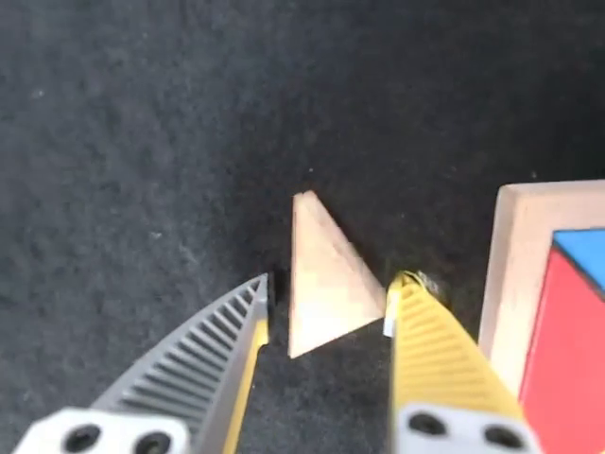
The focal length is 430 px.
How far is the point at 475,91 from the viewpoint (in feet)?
0.302

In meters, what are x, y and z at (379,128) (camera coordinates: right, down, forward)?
(0.019, -0.021, 0.095)

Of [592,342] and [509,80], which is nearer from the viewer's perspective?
[509,80]

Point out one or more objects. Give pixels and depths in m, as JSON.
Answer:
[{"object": "plain wooden triangle", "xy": [319, 280], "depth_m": 0.112}]

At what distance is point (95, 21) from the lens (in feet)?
0.289

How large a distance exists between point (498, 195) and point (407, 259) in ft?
0.086

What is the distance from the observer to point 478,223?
104 millimetres

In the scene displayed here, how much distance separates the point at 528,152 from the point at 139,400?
0.317 feet

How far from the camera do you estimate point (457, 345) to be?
0.093 metres

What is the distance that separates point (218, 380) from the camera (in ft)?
0.287

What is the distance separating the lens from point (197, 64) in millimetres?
91

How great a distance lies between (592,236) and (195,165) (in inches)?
3.72

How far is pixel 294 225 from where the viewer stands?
10.6cm

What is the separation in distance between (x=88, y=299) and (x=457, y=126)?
0.331 feet

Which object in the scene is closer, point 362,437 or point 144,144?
point 144,144

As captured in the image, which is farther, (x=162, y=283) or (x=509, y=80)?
(x=162, y=283)

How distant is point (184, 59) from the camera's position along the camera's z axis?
90 millimetres

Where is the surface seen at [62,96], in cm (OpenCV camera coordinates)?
(-5.0, -2.7, 9.4)
